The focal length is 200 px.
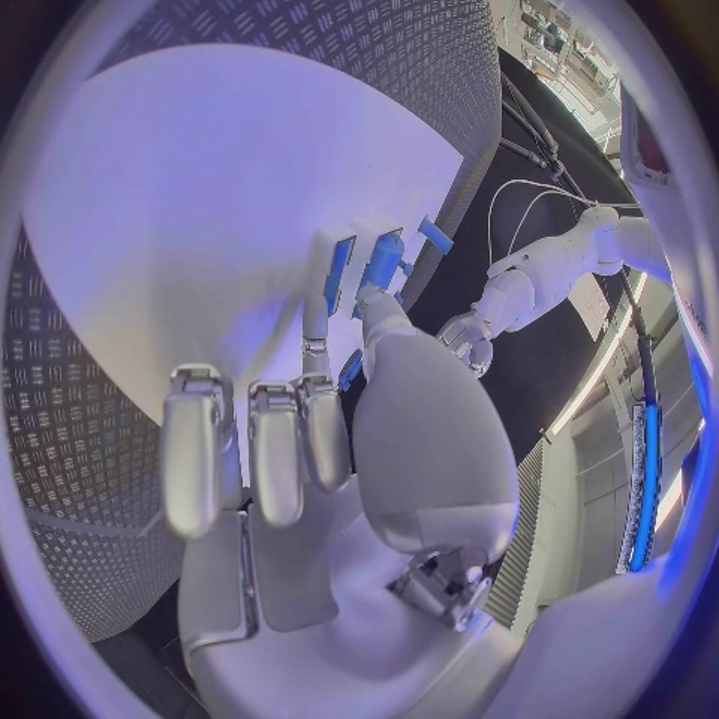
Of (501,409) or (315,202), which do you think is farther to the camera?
(501,409)

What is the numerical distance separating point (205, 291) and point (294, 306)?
0.064m

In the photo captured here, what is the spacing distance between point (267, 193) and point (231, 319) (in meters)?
0.050

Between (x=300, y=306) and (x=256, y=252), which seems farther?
(x=300, y=306)

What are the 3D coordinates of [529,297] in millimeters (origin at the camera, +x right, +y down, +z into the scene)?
(330, -91, 286)

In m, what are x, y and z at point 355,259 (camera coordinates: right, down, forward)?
(0.002, -0.053, 0.131)

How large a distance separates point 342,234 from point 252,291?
0.183 ft

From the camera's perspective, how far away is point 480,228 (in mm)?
578

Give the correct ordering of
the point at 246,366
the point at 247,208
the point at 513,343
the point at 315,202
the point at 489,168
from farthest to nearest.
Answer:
the point at 513,343, the point at 489,168, the point at 246,366, the point at 315,202, the point at 247,208

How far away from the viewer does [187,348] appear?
0.237 feet

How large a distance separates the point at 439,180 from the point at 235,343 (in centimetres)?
25.8

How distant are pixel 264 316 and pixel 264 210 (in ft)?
0.166

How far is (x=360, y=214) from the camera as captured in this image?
0.406 ft

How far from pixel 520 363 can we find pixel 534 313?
30.02 inches

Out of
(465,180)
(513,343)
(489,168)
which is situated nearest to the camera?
(465,180)

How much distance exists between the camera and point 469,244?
0.639 meters

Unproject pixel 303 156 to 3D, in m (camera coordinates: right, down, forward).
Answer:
(-0.021, -0.067, 0.067)

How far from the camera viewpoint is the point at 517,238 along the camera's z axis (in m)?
0.513

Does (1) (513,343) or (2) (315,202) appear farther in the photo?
(1) (513,343)

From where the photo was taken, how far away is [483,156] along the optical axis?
307 millimetres

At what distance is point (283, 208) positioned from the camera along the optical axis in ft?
0.251

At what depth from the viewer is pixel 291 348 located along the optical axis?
0.155 metres

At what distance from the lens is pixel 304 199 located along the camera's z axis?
0.271 feet
